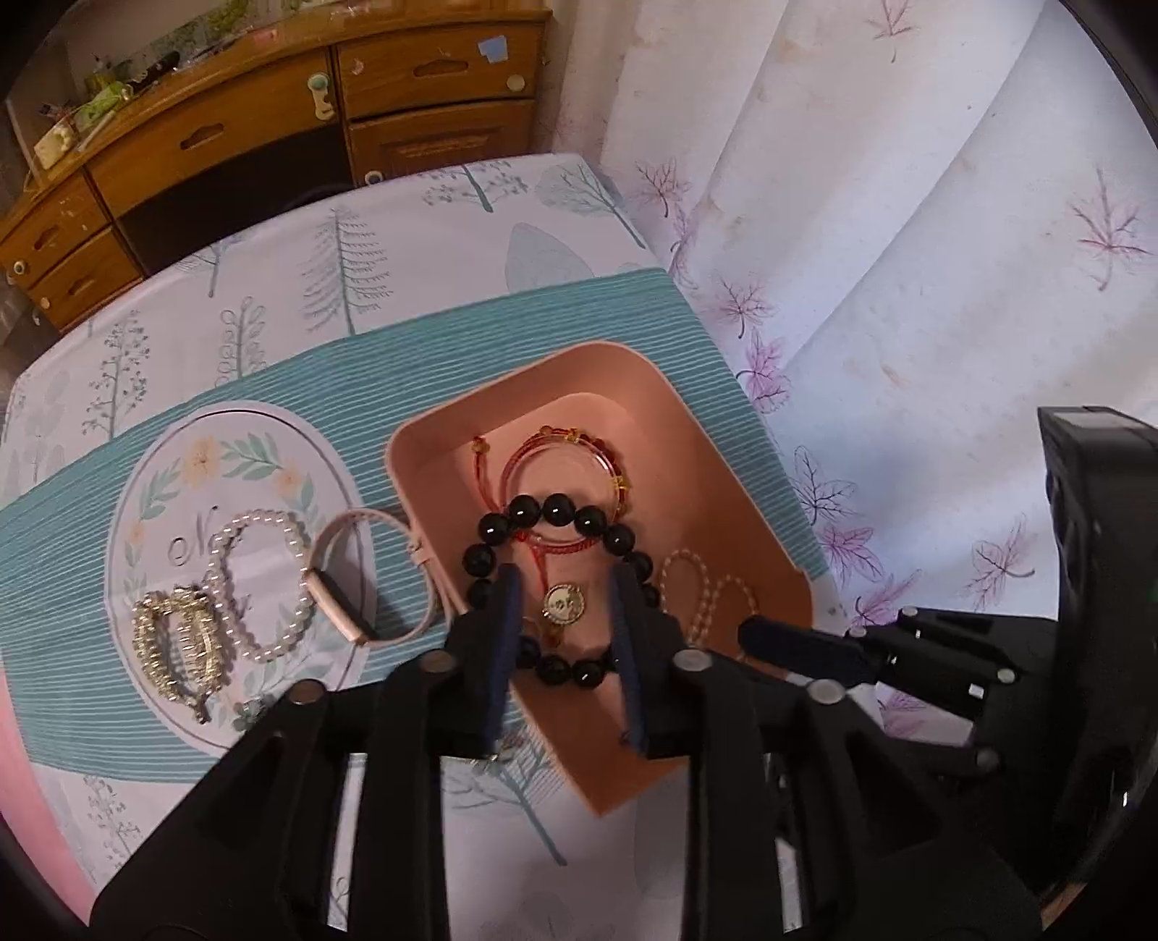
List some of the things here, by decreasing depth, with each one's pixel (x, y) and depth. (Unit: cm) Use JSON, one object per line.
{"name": "pink plastic tray", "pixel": [683, 493], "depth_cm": 22.7}
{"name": "red string bracelet", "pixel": [540, 547], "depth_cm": 20.5}
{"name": "white pearl bracelet", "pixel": [699, 625], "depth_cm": 20.2}
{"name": "black bead bracelet", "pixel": [479, 560], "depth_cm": 18.6}
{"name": "black bead bracelet", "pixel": [552, 669], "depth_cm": 17.7}
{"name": "white pearl bracelet", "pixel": [217, 585], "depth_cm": 17.3}
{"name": "pink fitness band", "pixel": [327, 598], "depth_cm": 16.4}

